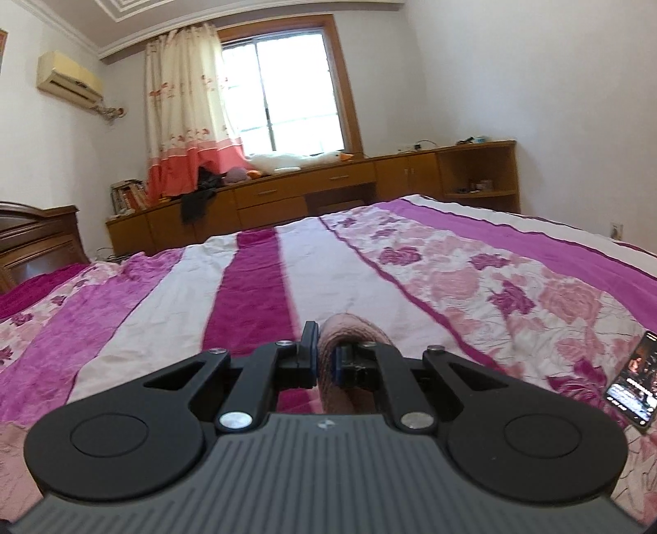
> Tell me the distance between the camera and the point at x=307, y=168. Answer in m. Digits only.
2.39
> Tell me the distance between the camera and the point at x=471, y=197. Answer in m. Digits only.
2.09
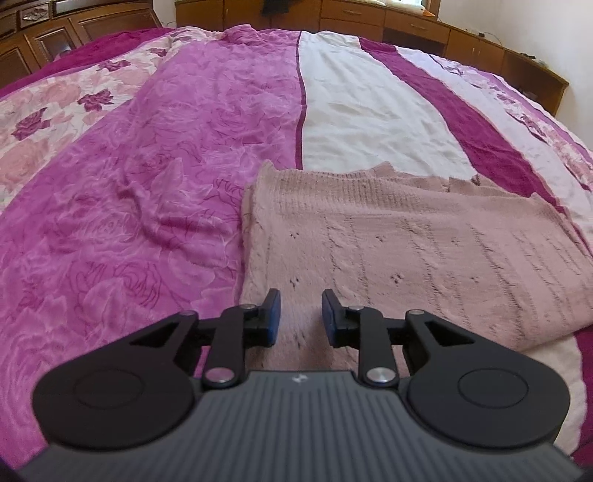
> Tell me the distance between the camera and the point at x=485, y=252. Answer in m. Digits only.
0.22
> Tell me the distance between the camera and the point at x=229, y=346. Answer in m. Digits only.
0.07
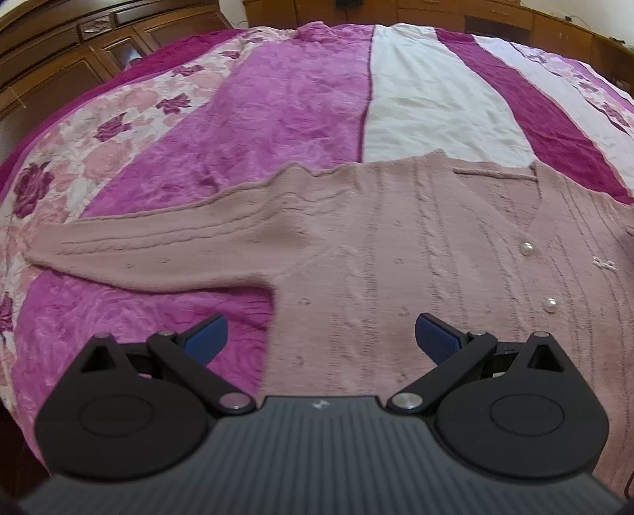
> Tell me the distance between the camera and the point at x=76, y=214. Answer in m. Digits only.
0.34
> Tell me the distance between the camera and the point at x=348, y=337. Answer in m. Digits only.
0.20
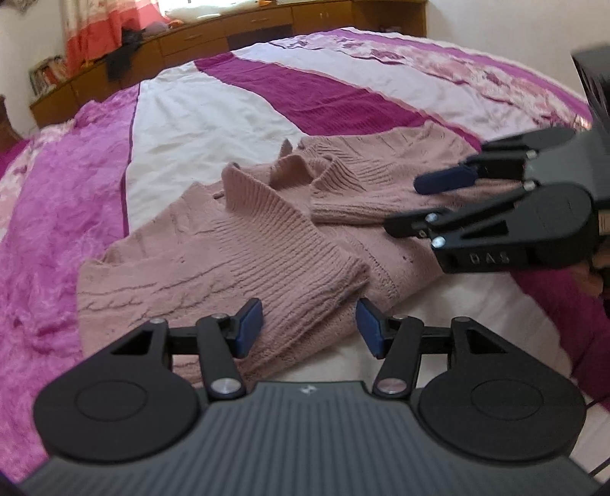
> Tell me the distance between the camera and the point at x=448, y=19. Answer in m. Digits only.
1.49
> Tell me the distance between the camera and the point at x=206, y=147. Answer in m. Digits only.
0.41
